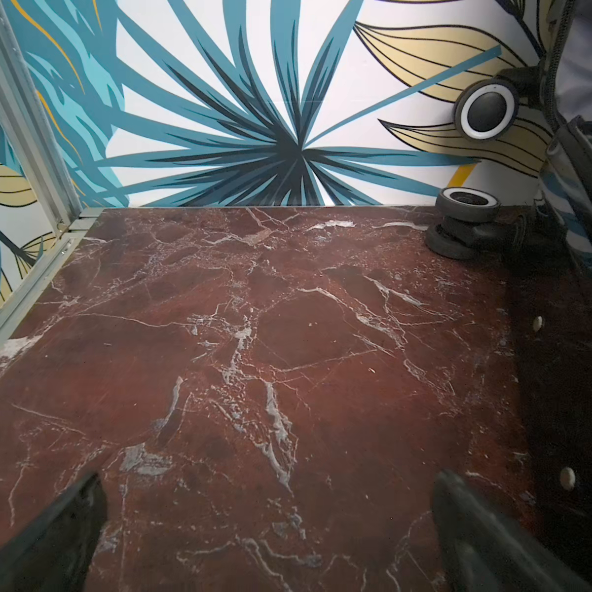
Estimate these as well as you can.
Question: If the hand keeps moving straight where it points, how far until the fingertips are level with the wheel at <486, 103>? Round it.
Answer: 12 in.

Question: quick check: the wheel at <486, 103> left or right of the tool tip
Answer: Right.

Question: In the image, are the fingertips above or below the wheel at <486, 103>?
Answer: Below.

